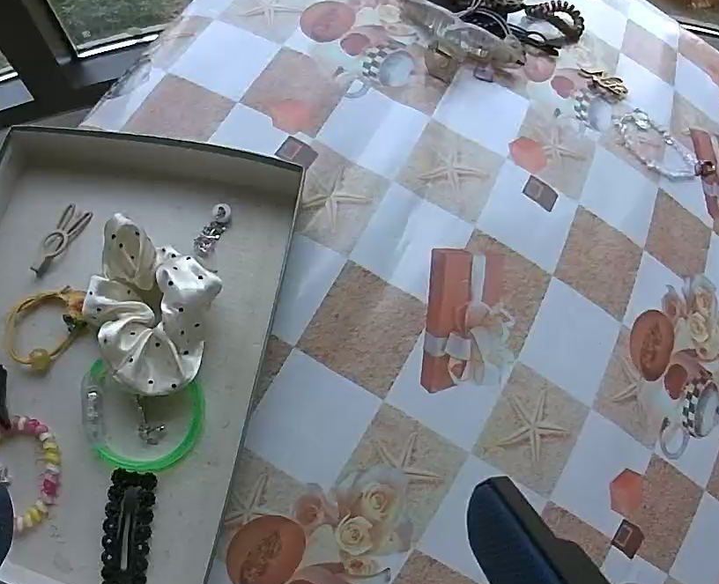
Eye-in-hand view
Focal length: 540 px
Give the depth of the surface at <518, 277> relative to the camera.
35.8 centimetres
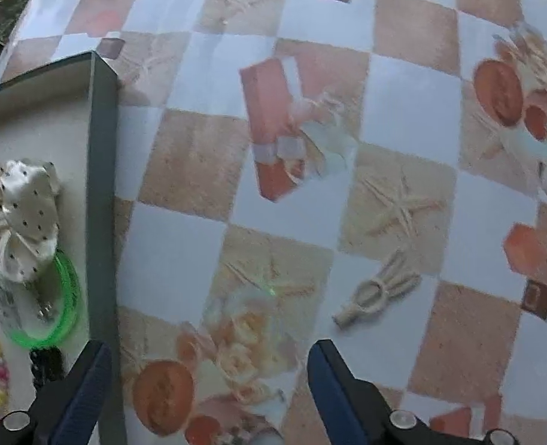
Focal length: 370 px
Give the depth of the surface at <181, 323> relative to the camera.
20.8 centimetres
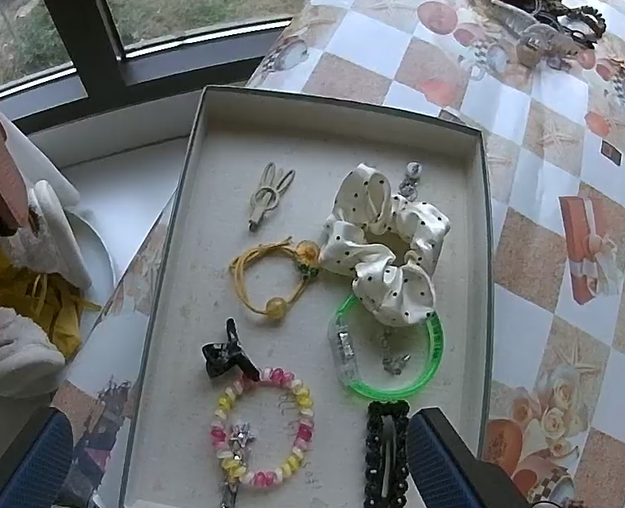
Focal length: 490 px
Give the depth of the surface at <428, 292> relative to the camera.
29.9 centimetres
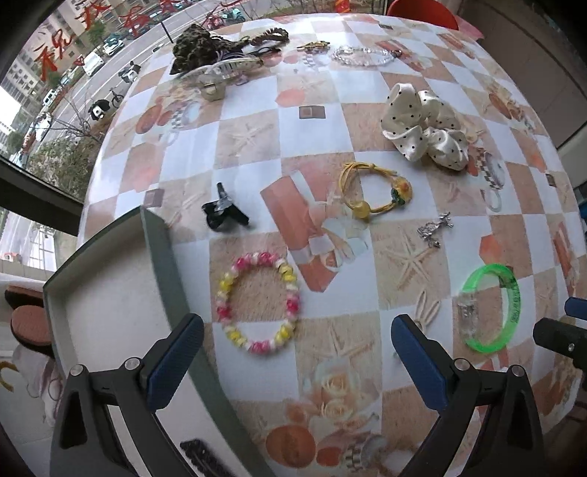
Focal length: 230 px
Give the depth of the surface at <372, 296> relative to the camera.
15.5 centimetres
